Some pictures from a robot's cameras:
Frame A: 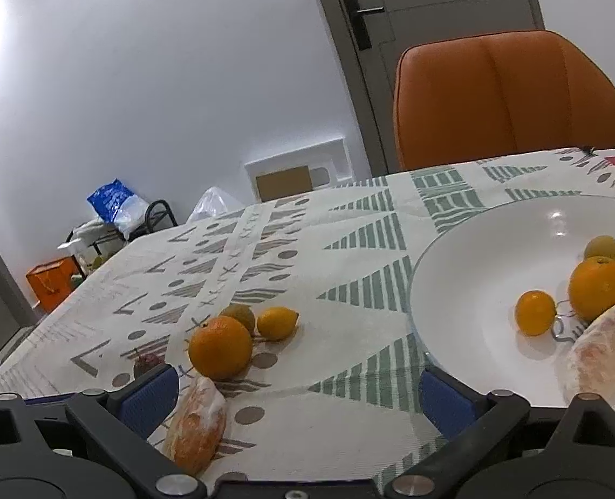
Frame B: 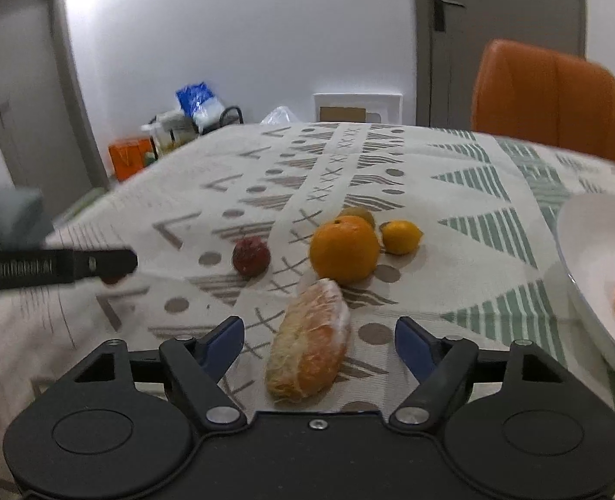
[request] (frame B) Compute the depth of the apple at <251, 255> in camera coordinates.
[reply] 0.7 ft
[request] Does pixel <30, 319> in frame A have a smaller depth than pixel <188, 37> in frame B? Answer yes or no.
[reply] No
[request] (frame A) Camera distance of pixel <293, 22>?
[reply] 4.9 ft
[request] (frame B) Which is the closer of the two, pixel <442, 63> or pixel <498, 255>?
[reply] Pixel <498, 255>
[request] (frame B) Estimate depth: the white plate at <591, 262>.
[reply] 0.5 ft
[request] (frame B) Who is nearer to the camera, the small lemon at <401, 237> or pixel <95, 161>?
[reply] The small lemon at <401, 237>
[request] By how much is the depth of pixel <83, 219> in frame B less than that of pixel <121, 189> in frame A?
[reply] 5.3 ft
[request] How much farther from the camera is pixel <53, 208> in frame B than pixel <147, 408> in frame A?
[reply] 6.2 ft
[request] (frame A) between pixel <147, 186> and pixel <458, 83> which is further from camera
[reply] Pixel <147, 186>
